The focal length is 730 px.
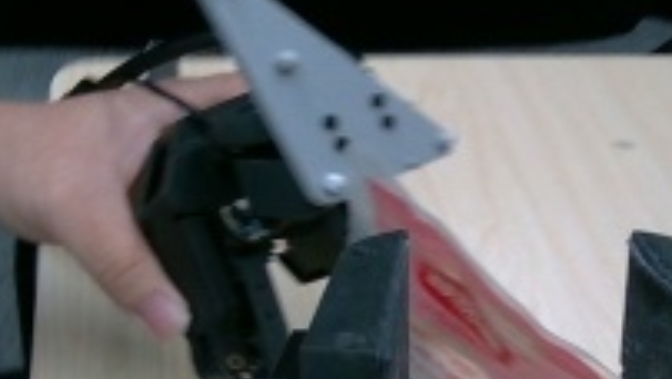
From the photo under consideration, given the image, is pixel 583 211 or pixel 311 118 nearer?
pixel 311 118

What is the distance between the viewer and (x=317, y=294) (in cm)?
38.9

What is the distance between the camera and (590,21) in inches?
56.01

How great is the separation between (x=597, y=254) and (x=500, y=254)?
6.3cm

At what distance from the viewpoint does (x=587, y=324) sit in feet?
1.270

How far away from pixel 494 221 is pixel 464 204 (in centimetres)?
2.2

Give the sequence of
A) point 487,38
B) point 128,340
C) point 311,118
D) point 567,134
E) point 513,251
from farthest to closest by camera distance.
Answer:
1. point 487,38
2. point 567,134
3. point 513,251
4. point 128,340
5. point 311,118

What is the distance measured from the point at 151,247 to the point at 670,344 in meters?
0.215

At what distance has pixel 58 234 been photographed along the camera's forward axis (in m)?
0.274

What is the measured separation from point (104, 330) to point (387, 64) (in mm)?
283

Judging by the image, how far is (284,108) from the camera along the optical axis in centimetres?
21.9

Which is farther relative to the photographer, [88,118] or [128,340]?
[128,340]

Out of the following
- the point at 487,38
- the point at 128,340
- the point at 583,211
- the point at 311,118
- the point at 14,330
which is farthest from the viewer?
the point at 487,38

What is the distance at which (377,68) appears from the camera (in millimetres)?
541

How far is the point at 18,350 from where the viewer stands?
41.38 inches

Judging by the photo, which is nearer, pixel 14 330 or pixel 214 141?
pixel 214 141

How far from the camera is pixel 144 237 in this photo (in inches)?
10.72

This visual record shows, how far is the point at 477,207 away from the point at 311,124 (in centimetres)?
24.5

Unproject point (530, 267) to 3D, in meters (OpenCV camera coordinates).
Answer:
(0.115, 0.046, 0.415)

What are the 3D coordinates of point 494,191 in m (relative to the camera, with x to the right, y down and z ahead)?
(0.102, 0.001, 0.459)

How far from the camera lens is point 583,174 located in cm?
47.7

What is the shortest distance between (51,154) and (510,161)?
0.976 feet

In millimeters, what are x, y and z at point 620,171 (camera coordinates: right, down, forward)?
(199, -14, 484)
